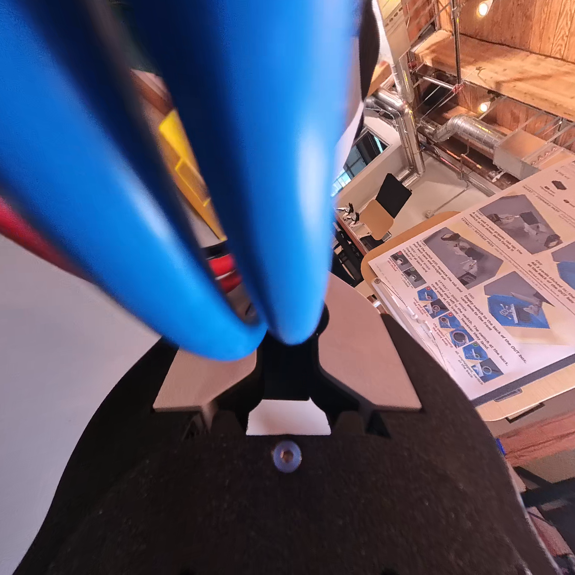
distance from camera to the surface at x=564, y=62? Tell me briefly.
About 2.44m.

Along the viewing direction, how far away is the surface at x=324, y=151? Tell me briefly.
Its depth is about 0.04m.

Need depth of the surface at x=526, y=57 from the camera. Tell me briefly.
The surface at x=526, y=57 sits about 2.67m away.

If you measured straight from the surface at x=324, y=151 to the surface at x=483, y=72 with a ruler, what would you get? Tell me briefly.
Best guess: 4.51m.

